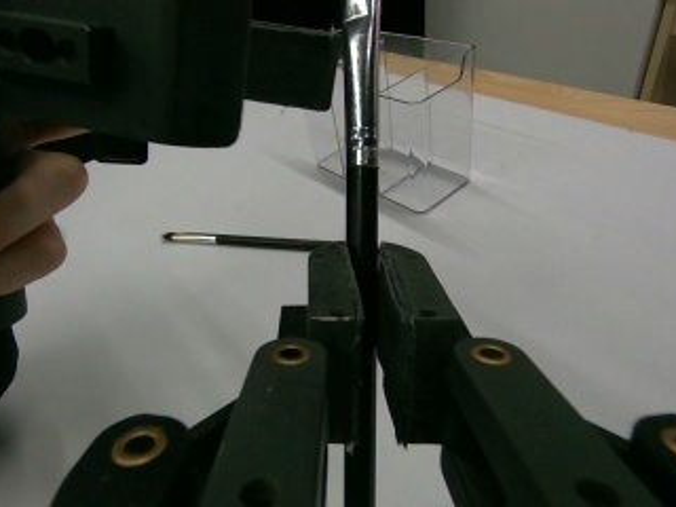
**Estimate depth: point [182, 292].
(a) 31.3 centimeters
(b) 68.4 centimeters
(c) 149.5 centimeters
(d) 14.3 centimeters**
(a) 31.3 centimeters

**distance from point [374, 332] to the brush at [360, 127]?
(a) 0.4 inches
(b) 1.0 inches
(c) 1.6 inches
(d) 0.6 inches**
(c) 1.6 inches

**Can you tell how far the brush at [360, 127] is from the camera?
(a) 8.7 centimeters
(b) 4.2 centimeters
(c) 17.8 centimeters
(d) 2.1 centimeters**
(a) 8.7 centimeters

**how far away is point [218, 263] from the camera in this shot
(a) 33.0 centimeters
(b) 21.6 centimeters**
(a) 33.0 centimeters

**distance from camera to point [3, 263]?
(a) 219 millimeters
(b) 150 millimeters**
(b) 150 millimeters

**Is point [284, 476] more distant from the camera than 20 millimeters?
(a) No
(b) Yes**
(b) Yes

